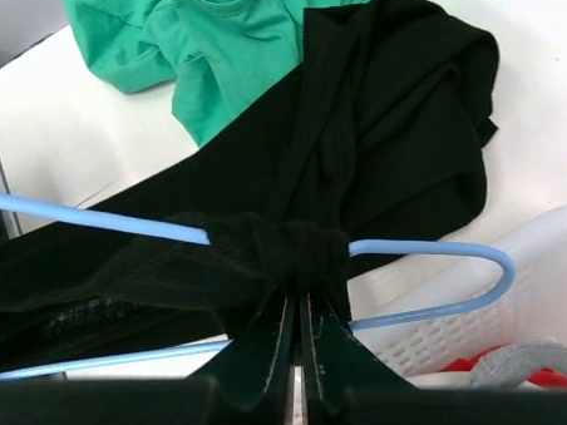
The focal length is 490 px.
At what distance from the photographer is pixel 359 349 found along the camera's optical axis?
9.2cm

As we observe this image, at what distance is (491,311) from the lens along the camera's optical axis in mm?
250

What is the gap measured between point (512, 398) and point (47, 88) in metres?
0.548

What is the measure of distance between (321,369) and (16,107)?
51.8 centimetres

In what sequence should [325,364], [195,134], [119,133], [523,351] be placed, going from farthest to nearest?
[119,133] > [195,134] > [523,351] > [325,364]

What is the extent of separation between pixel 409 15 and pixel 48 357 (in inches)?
13.94

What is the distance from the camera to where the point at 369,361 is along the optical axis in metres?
0.085

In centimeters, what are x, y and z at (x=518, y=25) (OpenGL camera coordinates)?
(18.6, 14.8, -38.6)

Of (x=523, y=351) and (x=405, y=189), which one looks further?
(x=405, y=189)

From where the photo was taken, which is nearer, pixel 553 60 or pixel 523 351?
pixel 523 351

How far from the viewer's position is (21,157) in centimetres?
47.3

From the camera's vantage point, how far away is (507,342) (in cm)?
29.1

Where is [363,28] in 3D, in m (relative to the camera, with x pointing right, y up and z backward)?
(0.052, 0.119, -0.320)

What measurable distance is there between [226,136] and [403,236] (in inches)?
5.58

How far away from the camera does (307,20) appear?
328 millimetres

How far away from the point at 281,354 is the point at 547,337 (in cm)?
26.0

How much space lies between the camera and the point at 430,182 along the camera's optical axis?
11.96 inches

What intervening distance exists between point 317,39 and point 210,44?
0.282 ft

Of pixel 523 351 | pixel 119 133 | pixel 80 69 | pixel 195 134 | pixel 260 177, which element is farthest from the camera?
pixel 80 69

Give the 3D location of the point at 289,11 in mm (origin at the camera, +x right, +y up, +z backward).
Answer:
(4, 145, -362)

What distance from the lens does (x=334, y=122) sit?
1.030 feet

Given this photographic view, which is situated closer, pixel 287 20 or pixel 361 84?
pixel 361 84

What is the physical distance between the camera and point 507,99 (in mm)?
364
